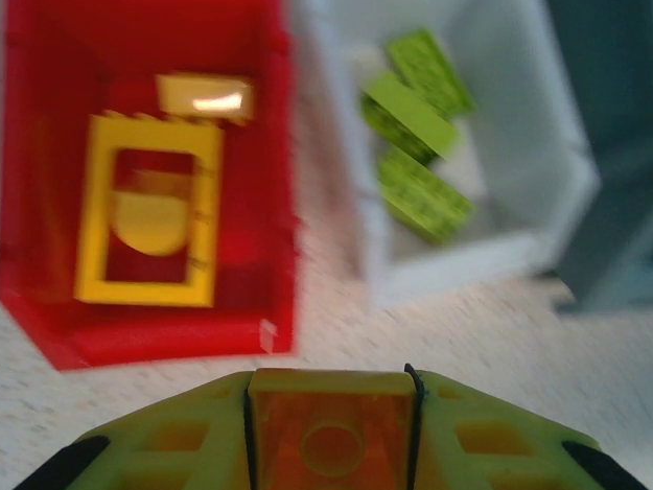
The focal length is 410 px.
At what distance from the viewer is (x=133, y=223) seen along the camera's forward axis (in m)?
0.194

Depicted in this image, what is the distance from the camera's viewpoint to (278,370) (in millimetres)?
80

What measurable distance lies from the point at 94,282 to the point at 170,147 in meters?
0.079

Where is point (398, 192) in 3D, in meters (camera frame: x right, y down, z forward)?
(0.043, -0.031, 0.243)

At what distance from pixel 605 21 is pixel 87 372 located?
33.1 centimetres

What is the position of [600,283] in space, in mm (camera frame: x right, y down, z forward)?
(141, 20, 207)

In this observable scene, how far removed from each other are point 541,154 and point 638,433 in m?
0.206

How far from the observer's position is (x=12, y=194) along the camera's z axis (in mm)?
162

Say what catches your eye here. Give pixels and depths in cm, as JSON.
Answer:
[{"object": "small block", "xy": [204, 97], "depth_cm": 22.0}]

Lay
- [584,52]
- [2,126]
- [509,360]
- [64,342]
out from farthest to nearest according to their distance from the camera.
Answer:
[509,360] > [584,52] > [64,342] > [2,126]

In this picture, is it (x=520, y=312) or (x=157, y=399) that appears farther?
(x=520, y=312)

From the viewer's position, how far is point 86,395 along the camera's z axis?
0.227m

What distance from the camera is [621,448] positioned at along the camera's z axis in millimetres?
267

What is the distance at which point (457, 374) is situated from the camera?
25.8 centimetres

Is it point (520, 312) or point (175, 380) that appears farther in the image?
point (520, 312)

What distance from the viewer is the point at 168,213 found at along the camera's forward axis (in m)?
0.196

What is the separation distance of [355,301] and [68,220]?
0.162 meters

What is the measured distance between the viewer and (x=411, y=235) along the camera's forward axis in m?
0.263
